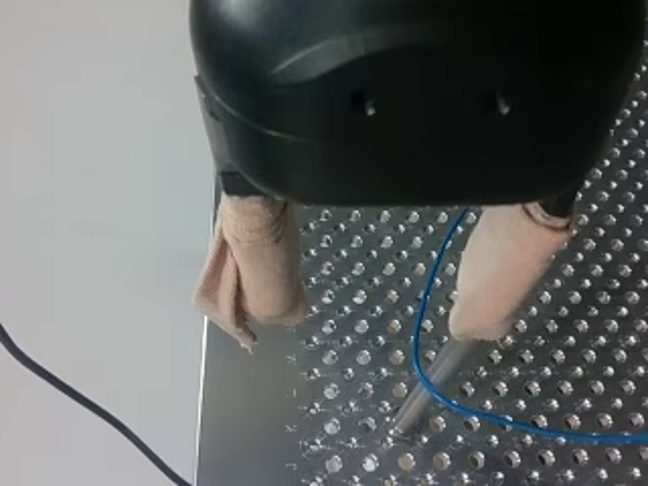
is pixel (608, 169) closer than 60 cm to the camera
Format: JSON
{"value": true}
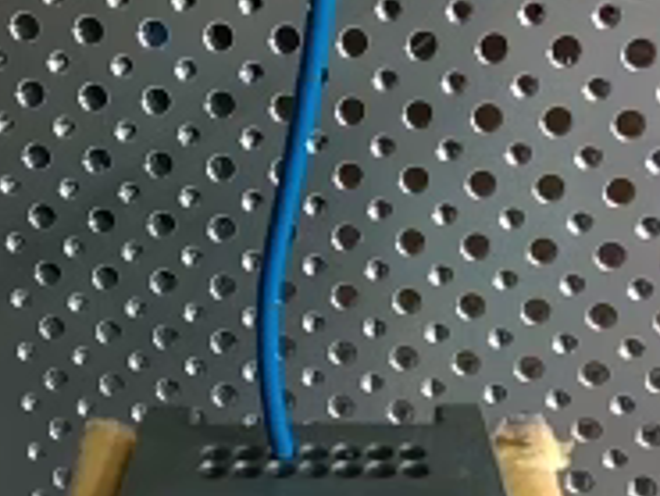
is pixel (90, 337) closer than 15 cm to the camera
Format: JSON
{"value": false}
